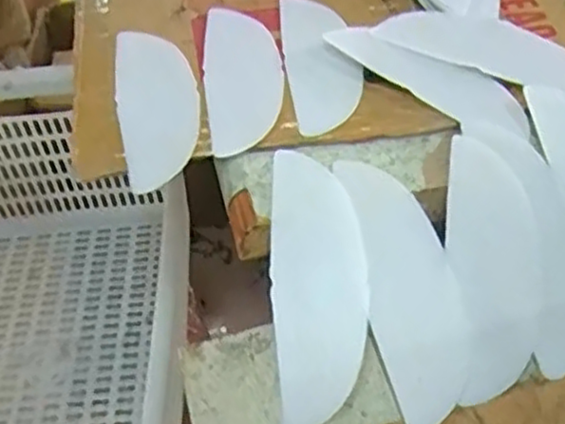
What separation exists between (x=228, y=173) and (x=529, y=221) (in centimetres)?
22.9

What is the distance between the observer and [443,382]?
0.486m

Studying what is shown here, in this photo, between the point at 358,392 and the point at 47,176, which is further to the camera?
the point at 47,176

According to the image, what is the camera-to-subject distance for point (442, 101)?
0.590 m

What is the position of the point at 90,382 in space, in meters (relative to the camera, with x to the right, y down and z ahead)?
(-0.234, 0.208, 0.902)

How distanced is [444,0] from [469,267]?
280mm

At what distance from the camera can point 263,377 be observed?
51.2 cm

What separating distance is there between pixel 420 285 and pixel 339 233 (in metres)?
0.068

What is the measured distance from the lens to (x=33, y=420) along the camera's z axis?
86.5 centimetres

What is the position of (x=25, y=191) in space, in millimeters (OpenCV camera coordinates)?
(-373, -30, 1070)

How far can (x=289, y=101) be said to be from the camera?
1.993 ft

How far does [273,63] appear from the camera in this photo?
0.627 metres

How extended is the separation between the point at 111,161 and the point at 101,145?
27 millimetres

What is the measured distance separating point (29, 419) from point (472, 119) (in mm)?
617

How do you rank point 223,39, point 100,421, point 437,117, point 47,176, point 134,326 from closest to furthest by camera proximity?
1. point 437,117
2. point 223,39
3. point 100,421
4. point 134,326
5. point 47,176

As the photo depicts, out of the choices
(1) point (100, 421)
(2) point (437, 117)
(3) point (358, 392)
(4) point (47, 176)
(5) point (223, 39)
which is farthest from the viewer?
(4) point (47, 176)

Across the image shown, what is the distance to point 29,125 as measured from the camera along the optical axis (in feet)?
3.238

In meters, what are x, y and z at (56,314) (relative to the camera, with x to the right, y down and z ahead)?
(-0.300, 0.136, 0.980)

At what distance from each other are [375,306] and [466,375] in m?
0.075

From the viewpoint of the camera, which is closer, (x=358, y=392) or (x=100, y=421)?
(x=358, y=392)

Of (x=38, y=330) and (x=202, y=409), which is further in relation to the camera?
(x=38, y=330)

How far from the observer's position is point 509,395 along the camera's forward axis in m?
0.484

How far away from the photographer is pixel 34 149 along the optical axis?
40.05 inches
